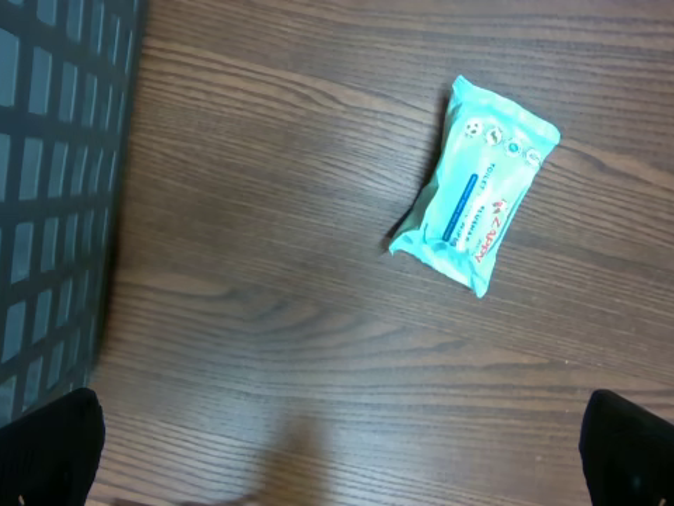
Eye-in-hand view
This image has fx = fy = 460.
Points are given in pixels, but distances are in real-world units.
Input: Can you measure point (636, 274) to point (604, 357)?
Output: 6.9 centimeters
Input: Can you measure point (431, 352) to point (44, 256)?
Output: 26.6 centimeters
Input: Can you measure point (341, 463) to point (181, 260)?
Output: 20.6 centimeters
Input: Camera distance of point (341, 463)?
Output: The depth is 36.9 centimeters.
